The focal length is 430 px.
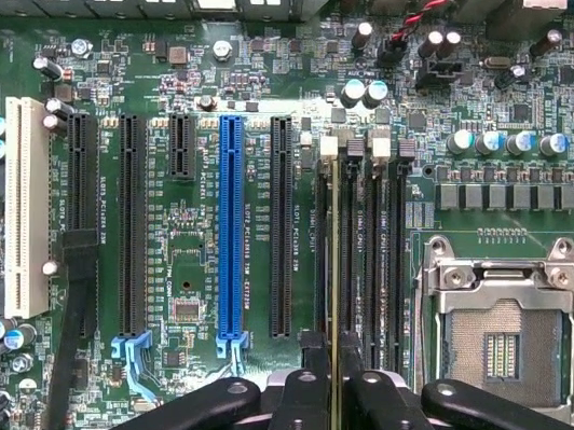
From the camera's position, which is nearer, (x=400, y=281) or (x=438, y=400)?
(x=438, y=400)

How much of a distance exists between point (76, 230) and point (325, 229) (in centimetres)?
9.6

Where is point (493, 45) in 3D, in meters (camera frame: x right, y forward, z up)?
(0.091, 0.182, 0.074)

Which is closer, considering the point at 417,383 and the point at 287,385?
the point at 287,385

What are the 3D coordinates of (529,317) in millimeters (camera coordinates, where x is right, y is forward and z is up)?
(105, 179, -44)

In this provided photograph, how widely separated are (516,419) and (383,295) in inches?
3.74

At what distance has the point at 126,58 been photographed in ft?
0.596

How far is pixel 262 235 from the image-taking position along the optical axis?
0.182 m

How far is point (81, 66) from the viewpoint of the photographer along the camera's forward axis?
0.596 feet

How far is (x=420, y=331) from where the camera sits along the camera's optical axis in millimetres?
180

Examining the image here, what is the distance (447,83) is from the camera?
0.177 meters

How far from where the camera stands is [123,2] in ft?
0.553

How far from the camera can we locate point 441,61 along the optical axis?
0.556ft

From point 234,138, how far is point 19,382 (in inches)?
5.42

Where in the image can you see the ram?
(335, 427)

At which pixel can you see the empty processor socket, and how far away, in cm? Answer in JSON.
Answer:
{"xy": [503, 346], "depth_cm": 18.1}

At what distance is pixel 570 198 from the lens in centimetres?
17.5

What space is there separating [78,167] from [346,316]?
0.417ft
